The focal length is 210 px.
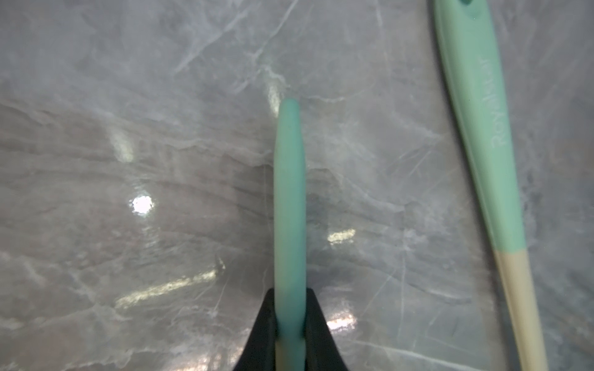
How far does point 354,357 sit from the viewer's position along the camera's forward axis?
0.106 metres

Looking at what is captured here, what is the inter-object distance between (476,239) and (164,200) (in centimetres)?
14.9

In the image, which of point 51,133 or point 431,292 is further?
point 431,292

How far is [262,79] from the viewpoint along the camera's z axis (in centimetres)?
8.7

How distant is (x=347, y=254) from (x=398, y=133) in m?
0.057

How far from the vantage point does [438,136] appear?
96 millimetres

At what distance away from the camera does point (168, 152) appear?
0.288ft

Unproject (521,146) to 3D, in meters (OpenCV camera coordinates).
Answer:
(0.111, -0.016, 0.100)

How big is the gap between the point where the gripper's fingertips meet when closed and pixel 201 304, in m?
0.042

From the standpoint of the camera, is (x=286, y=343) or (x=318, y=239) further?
(x=318, y=239)

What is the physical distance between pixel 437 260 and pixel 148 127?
0.145 meters

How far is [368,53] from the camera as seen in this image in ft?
0.293

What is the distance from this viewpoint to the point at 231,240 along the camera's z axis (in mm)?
94

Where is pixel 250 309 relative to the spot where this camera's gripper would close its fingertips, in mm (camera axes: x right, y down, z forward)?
(-20, 6, 3)

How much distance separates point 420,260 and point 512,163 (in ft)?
0.182

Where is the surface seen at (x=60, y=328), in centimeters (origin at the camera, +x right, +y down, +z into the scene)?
(-10.3, 6.2, 9.3)

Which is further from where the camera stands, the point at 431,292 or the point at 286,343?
the point at 431,292

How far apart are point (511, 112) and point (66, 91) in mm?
194

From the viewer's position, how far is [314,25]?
0.086 meters

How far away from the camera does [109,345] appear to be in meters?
0.096

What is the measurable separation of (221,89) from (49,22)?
68 mm

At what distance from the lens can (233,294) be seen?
9.7 cm

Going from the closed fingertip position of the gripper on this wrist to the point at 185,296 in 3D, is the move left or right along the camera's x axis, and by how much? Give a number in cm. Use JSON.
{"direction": "left", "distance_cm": 4.9}

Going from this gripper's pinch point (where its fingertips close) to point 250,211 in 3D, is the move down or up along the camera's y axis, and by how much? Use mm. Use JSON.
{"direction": "up", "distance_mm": 38}

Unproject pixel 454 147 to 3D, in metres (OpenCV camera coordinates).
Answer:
(0.077, -0.015, 0.097)
